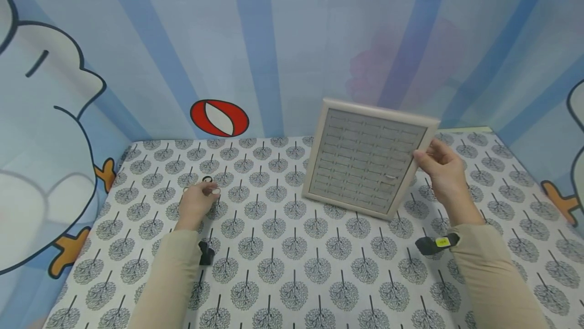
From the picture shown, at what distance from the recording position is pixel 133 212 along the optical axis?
522 millimetres

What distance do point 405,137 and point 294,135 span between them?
1.051ft

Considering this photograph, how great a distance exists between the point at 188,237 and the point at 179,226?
0.042m

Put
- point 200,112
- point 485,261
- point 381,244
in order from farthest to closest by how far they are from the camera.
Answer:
point 200,112 → point 381,244 → point 485,261

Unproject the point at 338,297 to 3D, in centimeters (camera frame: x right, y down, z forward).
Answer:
(8.1, 25.7, 41.4)

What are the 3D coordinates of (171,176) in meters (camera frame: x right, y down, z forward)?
(-0.299, 0.032, 0.581)

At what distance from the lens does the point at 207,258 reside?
1.415 feet

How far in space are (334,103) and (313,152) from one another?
11.2cm

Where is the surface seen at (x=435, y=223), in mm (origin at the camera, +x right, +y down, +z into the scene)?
(298, 136, 495)

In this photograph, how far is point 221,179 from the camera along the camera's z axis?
57.4 centimetres

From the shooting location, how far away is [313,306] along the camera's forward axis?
408mm

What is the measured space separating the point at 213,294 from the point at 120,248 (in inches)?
8.82

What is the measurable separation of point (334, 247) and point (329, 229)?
4.1 cm

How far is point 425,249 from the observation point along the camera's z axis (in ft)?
1.282

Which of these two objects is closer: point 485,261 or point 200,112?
point 485,261

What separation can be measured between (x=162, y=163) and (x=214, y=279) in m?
0.351

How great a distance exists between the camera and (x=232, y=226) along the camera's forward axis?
1.636 ft

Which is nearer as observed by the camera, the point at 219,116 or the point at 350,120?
the point at 350,120

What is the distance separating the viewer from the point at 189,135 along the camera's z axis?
0.648 metres

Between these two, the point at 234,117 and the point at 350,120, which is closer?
the point at 350,120

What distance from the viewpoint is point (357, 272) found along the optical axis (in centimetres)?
43.8

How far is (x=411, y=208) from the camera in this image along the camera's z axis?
20.26 inches

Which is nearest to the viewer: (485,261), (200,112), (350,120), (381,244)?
(485,261)
